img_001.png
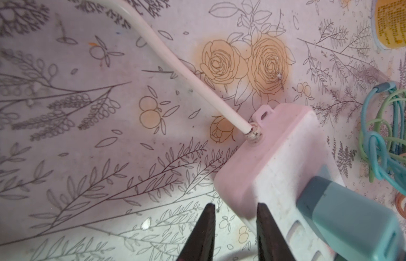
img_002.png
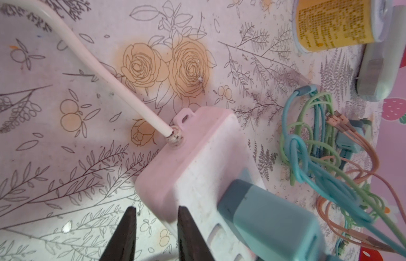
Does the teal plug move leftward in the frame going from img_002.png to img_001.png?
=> No.
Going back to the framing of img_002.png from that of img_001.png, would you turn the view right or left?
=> Right.
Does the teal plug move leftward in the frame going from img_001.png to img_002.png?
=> Yes.
